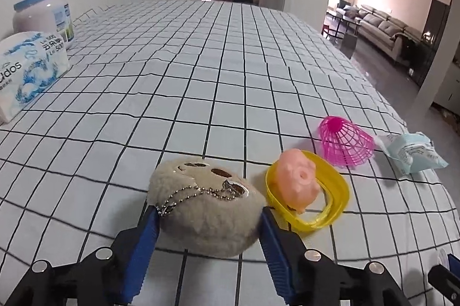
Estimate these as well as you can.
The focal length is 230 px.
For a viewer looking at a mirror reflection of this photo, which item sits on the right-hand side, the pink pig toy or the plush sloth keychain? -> The plush sloth keychain.
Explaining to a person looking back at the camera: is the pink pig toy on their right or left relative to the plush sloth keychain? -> Left.
